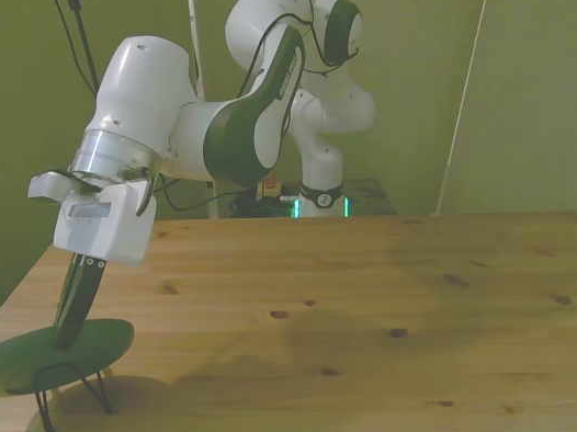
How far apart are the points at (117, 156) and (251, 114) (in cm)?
15.1
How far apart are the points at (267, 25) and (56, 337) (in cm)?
46.1
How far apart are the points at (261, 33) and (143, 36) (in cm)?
18.1
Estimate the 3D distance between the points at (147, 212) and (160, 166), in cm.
9.7
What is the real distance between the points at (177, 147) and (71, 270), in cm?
18.1
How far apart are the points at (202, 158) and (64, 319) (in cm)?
22.7
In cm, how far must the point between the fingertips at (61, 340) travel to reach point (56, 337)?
1.5
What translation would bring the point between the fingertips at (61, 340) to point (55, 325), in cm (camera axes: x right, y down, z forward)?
-0.5, -1.7, -0.3
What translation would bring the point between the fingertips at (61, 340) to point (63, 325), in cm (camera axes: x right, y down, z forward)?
0.7, -1.8, -1.3
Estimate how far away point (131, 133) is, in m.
0.431
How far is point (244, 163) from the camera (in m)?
0.472
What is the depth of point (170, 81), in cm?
45.2
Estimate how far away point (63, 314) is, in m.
0.434
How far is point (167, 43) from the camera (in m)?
0.451
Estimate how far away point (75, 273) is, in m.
0.441
